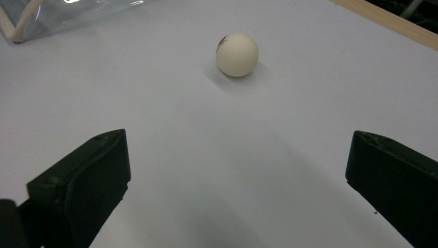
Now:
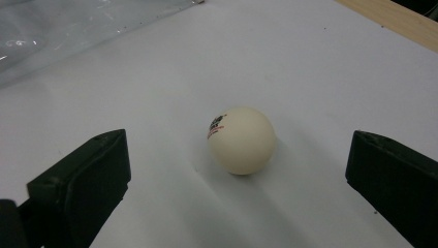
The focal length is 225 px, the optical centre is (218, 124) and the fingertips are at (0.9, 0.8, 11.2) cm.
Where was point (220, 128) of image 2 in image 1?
[225, 41]
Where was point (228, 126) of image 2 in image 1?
[231, 40]
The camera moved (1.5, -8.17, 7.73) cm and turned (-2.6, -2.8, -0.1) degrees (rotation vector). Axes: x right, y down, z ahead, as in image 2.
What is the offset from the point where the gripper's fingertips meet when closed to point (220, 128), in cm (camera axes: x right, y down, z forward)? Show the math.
In image 1: (225, 41)
Lens distortion: small
With the camera's turn undone = (225, 41) rotated by (2.6, 2.8, 0.1) degrees = (236, 29)
Shift in y = 29 - 128 = -99 px
Pixels from centre = 29 - 124 = -95 px
Depth = (focal length · move down - pixels from centre · move ahead) / shift = (225 · (-8.17) - (-95) · 7.73) / (-99) = (-1838.25 - (-734.35)) / (-99) = -1103.9 / (-99) = 11.2 cm
Right of the camera = (x - centre x) · depth / focal length = (220 - 218) · 11.2 / 225 = 0.1 cm
Down from the camera = (y - centre y) · depth / focal length = (128 - 124) · 11.2 / 225 = 0.2 cm
From the fingertips = (right, down, depth) - fingertips = (0.1, 0.2, 11.2) - (0.9, 0.8, 11.2) = (-0.8, -0.6, 0.0) cm
Between the fingers? yes
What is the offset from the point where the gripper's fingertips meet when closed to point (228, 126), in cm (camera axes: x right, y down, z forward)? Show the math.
In image 1: (231, 40)
Lens distortion: small
With the camera's turn undone = (231, 40) rotated by (2.6, 2.8, 0.1) degrees = (243, 28)
Shift in y = 28 - 126 = -98 px
Pixels from centre = 28 - 124 = -96 px
Depth = (focal length · move down - pixels from centre · move ahead) / shift = (225 · (-8.17) - (-96) · 7.73) / (-98) = (-1838.25 - (-742.08)) / (-98) = -1096.17 / (-98) = 11.2 cm
Right of the camera = (x - centre x) · depth / focal length = (228 - 218) · 11.2 / 225 = 0.5 cm
Down from the camera = (y - centre y) · depth / focal length = (126 - 124) · 11.2 / 225 = 0.1 cm
From the fingertips = (right, down, depth) - fingertips = (0.5, 0.1, 11.2) - (0.9, 0.8, 11.2) = (-0.4, -0.7, 0.0) cm
Between the fingers? yes
